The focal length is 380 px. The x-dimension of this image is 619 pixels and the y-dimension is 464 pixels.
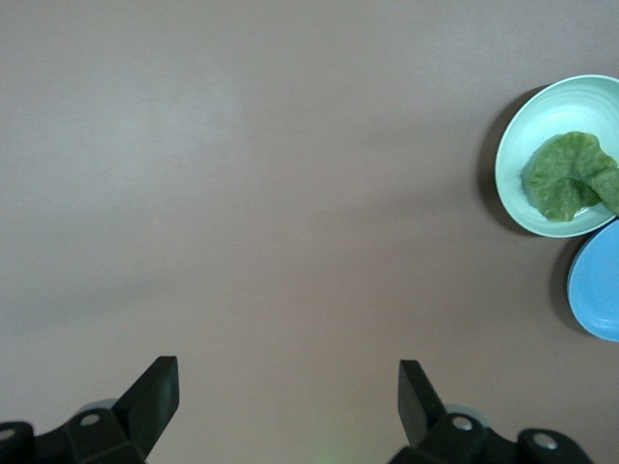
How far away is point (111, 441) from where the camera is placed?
0.10 meters

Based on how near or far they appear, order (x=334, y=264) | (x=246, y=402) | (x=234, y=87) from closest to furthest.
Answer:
(x=234, y=87) → (x=334, y=264) → (x=246, y=402)

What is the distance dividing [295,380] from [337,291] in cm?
15.6

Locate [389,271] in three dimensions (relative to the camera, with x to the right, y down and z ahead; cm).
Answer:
(10.7, 4.9, 52.2)

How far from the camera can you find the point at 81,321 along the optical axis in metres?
0.53

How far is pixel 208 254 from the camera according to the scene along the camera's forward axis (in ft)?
1.68

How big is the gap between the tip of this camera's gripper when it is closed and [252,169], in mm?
358

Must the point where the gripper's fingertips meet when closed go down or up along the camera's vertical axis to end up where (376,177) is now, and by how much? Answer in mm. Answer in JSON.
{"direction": "up", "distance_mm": 139}

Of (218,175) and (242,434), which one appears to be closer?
(218,175)

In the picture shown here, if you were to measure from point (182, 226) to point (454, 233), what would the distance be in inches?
14.46

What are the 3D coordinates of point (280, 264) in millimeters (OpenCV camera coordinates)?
(-43, 39, 517)

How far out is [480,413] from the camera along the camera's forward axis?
579mm

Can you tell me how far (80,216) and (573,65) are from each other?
656 millimetres

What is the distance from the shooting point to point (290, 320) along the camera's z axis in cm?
53.9

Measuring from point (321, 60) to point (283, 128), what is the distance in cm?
9.2

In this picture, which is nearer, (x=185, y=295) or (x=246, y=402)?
(x=185, y=295)

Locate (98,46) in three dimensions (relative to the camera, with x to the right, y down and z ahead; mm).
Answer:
(-255, -225, 441)

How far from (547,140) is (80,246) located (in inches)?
24.80

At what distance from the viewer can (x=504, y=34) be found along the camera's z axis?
447 millimetres

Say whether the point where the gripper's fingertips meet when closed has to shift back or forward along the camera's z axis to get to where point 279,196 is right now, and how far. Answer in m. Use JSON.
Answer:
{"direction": "forward", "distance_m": 0.328}

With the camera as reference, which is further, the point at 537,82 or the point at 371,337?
the point at 371,337

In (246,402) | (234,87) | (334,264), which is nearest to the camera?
(234,87)

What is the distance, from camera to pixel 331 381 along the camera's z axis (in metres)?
0.56

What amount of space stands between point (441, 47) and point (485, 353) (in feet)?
1.41

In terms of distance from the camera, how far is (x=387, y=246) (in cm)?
51.2

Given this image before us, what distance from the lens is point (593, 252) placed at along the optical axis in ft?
1.65

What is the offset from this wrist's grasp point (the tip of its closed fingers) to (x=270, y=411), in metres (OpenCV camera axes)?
(-0.055, 0.209, 0.413)
